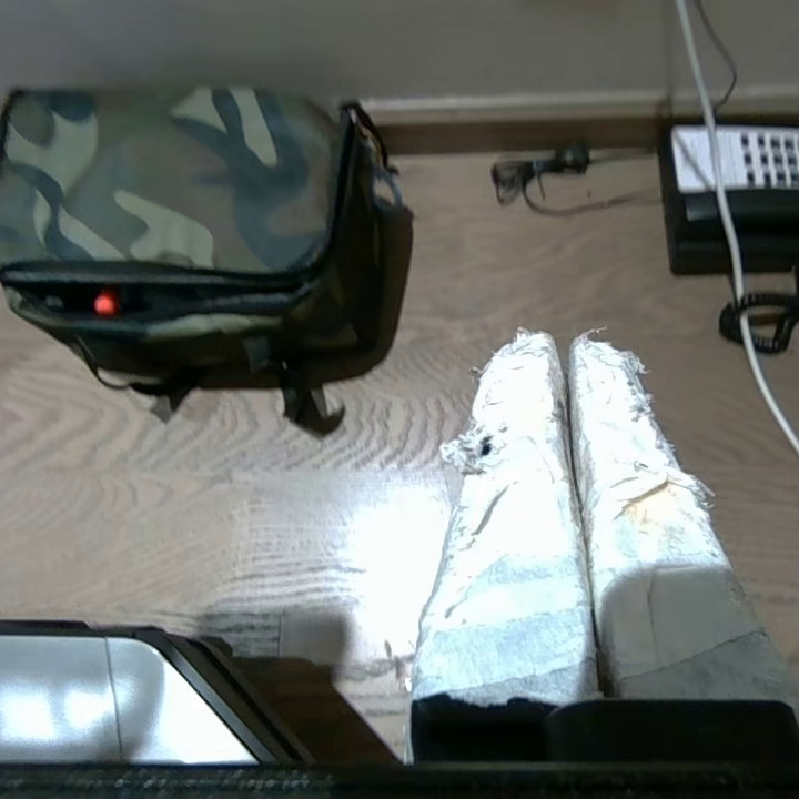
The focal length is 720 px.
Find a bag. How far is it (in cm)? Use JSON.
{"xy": [179, 236], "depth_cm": 59.4}
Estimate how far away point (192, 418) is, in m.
0.73
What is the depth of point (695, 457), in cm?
69.8
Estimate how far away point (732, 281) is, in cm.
75.0
